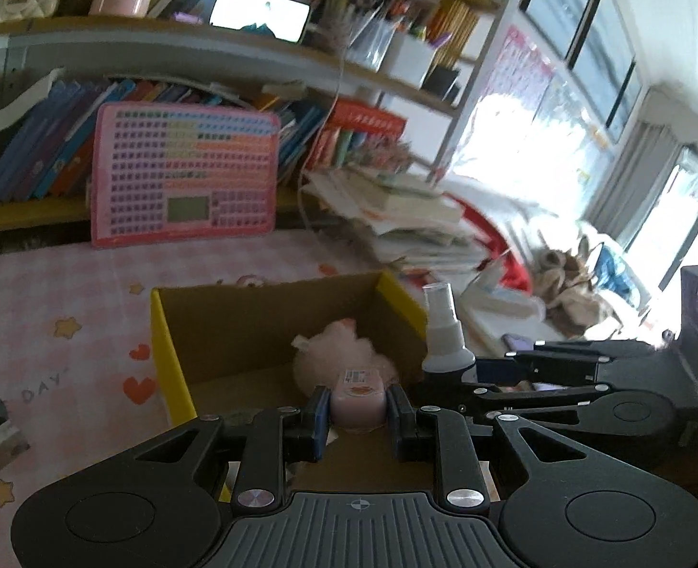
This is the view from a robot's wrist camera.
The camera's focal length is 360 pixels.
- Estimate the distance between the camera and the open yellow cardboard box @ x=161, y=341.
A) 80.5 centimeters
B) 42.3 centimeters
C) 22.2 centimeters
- C)
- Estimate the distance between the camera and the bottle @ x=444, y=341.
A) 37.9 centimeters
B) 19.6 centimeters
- B)
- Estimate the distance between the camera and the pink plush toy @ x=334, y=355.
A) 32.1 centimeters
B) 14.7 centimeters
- A)
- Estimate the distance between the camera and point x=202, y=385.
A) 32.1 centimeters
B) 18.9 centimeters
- A)
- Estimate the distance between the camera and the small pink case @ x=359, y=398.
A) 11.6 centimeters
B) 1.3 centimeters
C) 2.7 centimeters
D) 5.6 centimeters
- A)
